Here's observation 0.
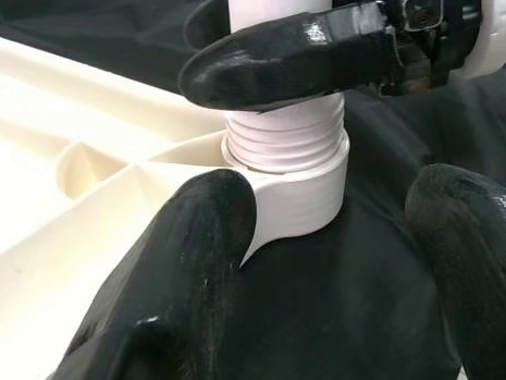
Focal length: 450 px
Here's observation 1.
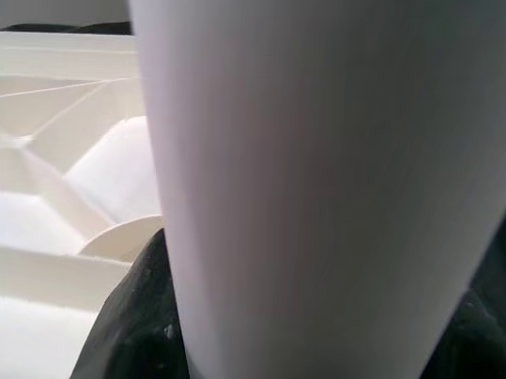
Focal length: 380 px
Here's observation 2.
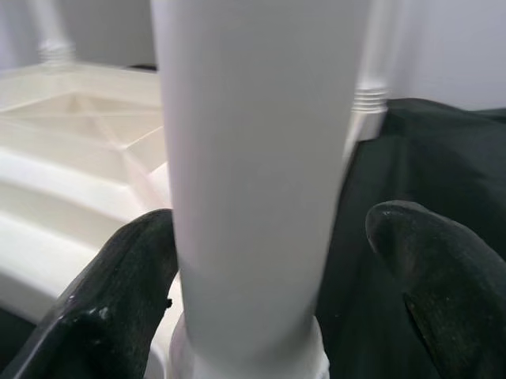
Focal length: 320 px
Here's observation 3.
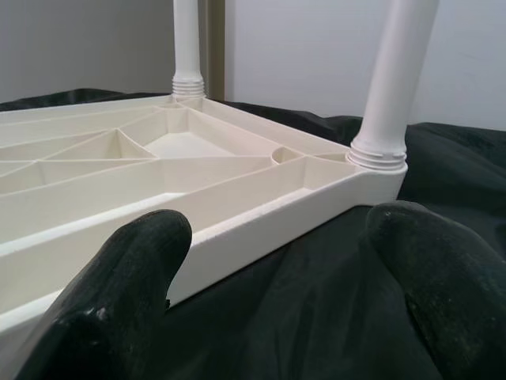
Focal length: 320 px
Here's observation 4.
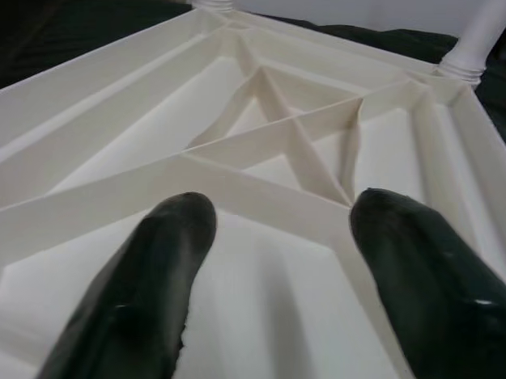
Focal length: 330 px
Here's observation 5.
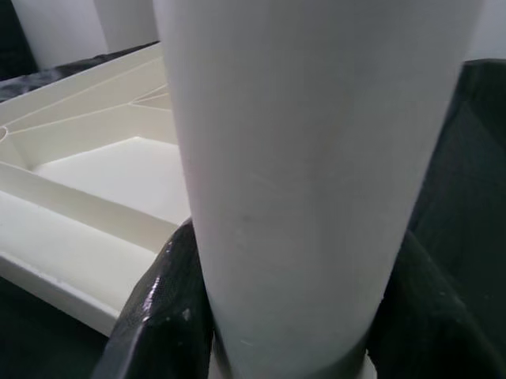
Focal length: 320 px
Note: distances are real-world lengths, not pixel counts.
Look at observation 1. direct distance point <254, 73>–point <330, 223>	0.02 meters.
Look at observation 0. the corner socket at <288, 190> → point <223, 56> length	0.07 meters.
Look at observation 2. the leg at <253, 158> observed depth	0.06 meters.
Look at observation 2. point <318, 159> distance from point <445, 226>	0.04 meters.
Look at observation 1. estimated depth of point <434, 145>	0.05 meters.
